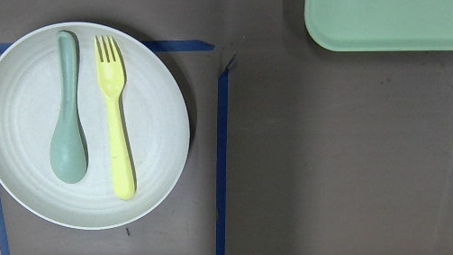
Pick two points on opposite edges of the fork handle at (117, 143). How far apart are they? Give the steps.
True span: about 10.1 cm
Edge pixels: (111, 101), (126, 199)
Apparent span = sqrt((126 - 111)^2 + (199 - 101)^2) = 99 px
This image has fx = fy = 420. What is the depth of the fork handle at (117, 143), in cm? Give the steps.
Distance = focal length * true span / apparent span = 420 * 10.1 / 99 = 42.8 cm
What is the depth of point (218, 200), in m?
0.448
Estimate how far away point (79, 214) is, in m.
0.442
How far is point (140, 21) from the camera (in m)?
0.392
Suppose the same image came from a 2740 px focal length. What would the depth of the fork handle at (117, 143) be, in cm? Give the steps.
Distance = focal length * true span / apparent span = 2740 * 10.1 / 99 = 279.5 cm
